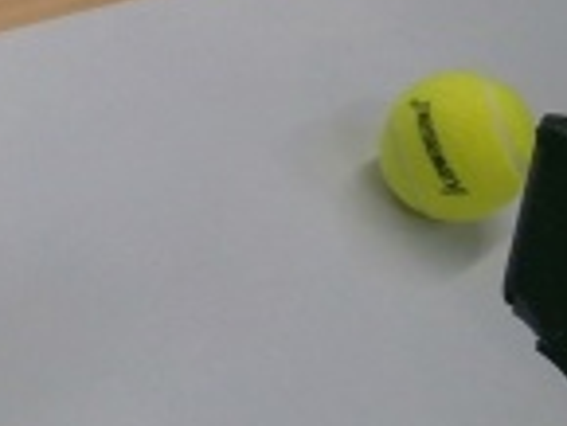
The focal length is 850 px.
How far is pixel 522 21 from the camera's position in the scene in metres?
0.578

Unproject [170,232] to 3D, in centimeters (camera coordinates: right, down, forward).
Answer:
(-4.8, 0.8, 35.4)

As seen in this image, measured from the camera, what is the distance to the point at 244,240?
36.5cm

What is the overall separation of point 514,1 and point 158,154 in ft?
1.016

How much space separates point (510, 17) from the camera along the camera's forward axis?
1.889 feet

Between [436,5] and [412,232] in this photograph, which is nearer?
[412,232]

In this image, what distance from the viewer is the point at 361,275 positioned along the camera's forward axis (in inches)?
14.75

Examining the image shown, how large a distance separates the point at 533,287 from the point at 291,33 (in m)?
0.396

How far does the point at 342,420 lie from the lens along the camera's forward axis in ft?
1.053

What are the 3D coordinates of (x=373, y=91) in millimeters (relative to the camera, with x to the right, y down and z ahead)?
(45, -64, 471)

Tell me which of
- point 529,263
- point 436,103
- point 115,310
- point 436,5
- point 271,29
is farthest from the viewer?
point 436,5

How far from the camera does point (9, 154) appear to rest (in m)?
0.353

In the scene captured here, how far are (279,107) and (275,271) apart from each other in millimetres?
109

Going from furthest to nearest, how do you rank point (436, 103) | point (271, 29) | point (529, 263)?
point (271, 29) → point (436, 103) → point (529, 263)

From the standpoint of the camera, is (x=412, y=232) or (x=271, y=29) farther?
(x=271, y=29)

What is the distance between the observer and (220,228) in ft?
1.199

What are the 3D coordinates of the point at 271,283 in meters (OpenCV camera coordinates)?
(-0.006, 0.029, 0.353)

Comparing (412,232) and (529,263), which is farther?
(412,232)

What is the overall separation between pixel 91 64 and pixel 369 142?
14.3 cm

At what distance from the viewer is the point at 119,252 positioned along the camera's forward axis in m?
0.338

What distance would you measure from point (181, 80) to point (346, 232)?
0.115 metres

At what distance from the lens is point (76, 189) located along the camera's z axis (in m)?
0.353

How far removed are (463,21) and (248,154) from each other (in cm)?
21.4
